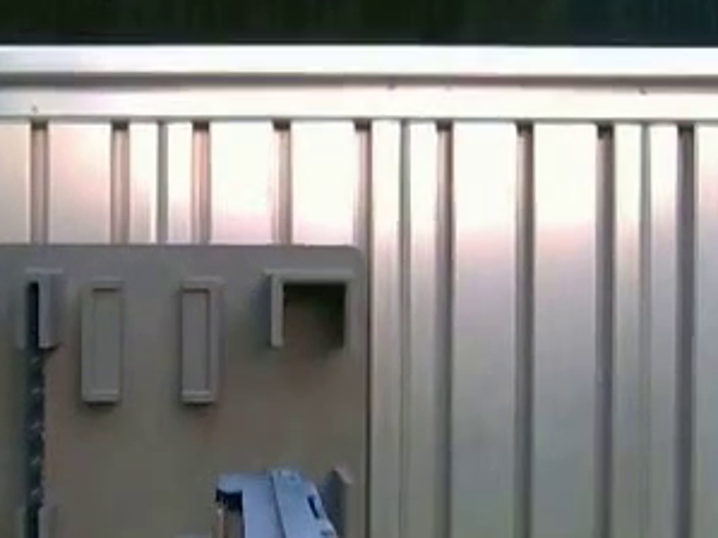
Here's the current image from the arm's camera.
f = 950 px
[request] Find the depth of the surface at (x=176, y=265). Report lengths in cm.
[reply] 44.9 cm
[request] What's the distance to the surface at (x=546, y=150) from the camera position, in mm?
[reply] 484 mm
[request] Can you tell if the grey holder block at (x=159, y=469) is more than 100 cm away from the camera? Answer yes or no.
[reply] no
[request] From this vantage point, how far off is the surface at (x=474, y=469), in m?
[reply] 0.475 m
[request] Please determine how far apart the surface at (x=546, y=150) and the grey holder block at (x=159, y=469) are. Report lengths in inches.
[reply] 9.6 in
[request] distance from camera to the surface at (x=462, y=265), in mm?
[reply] 477 mm
